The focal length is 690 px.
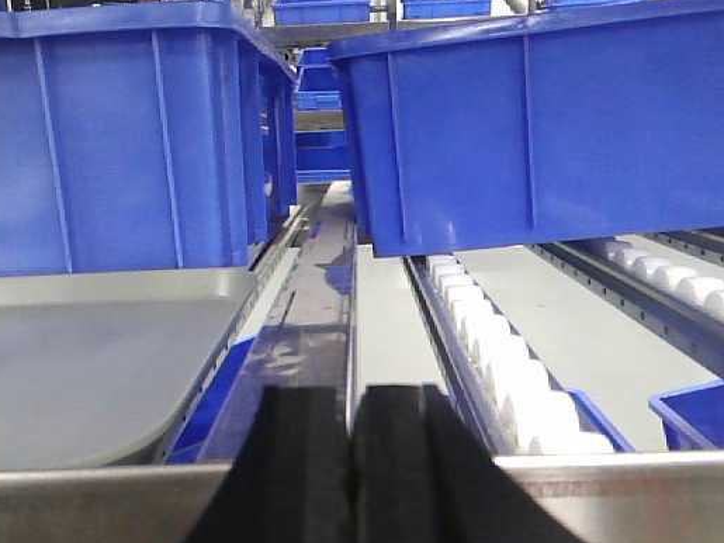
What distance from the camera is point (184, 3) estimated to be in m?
0.387

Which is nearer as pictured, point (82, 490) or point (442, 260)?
point (82, 490)

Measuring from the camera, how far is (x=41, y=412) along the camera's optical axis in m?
0.273

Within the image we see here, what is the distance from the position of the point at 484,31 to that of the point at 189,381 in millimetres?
355

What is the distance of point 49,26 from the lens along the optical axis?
36.8 centimetres

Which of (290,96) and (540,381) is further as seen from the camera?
(290,96)

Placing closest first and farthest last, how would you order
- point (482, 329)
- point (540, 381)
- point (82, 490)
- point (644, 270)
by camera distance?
point (82, 490), point (540, 381), point (482, 329), point (644, 270)

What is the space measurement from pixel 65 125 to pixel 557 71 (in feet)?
1.140

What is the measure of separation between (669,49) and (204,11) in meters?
0.343

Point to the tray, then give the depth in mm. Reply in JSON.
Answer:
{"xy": [34, 366], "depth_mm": 319}

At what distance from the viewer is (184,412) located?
0.891 ft

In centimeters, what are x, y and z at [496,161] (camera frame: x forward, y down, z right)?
(53.8, -8.5, 10.4)

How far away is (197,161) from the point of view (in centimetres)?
40.6

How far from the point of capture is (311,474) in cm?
8.6

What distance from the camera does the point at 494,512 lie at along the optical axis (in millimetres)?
78

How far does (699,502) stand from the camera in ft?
0.555

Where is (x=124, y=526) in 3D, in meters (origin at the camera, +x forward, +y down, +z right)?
(0.171, 0.062, -0.057)

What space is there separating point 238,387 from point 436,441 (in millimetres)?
177
